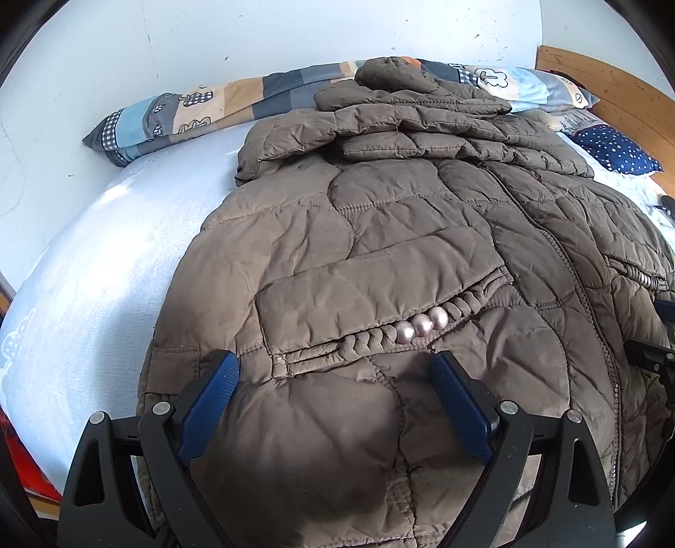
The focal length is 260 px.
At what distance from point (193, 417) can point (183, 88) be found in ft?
4.610

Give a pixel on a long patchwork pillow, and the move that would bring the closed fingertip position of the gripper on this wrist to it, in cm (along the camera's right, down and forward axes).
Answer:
(203,110), offset (-38.6, -53.2, 43.0)

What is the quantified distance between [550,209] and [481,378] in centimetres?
17.0

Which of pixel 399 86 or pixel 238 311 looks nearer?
pixel 238 311

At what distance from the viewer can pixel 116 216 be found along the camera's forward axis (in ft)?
1.087

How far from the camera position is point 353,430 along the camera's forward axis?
81 millimetres

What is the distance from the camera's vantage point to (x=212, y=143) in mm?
514

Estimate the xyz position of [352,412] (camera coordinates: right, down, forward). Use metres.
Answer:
(0.006, 0.048, 0.086)

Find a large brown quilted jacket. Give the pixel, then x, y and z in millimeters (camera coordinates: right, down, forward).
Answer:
(380,236), at (23, -24, 137)

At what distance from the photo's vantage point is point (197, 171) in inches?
14.83

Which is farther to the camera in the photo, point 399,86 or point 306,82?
point 306,82

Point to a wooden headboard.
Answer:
[608, 84]

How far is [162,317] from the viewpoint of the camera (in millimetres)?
109

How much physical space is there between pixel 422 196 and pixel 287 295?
10.9cm

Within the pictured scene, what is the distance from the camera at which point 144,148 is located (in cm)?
59.9

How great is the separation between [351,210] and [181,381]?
0.131 meters

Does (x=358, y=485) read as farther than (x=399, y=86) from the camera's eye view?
No

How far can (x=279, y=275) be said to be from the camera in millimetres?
124

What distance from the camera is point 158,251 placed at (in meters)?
0.232

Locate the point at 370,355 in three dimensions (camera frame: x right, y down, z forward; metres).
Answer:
(0.013, 0.029, 0.099)

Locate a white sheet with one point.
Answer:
[106, 261]
